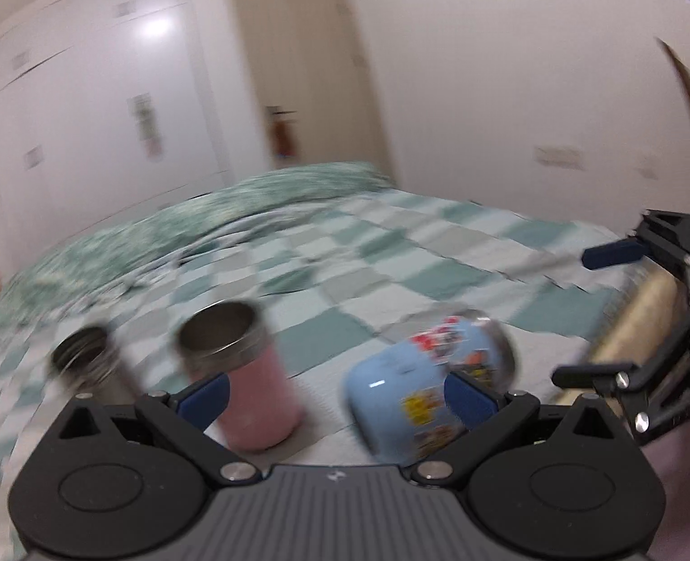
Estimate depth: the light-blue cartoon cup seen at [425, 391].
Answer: About 0.193 metres.
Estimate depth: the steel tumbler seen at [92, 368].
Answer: About 0.178 metres.
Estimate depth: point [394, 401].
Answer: About 0.193 metres.
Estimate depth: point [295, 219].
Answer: About 1.028 metres.
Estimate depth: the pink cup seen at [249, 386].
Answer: About 0.235 metres.
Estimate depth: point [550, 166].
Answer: About 1.386 metres.
